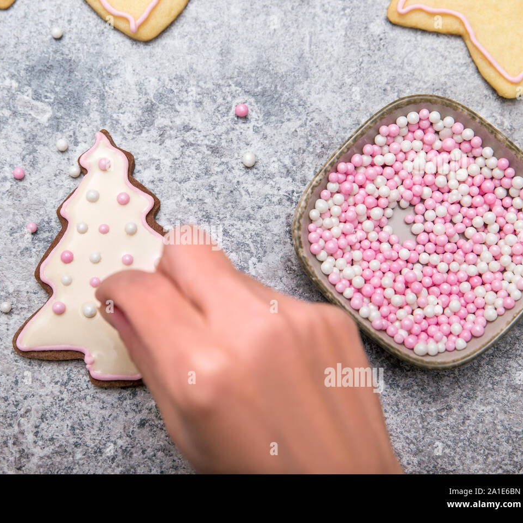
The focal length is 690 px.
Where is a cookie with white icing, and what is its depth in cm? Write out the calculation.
Location: (89, 260)
Edge pixels: (72, 359), (119, 149)
Apparent size = sqrt((119 - 72)**2 + (359 - 149)**2) = 215 px
Actual size ~ 7.3 cm
Depth = focal length * actual size / apparent size = 690 * 7.3 / 215 = 23.4 cm
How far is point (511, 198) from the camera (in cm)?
23.9
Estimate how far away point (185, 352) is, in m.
0.157
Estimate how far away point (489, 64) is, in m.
0.240
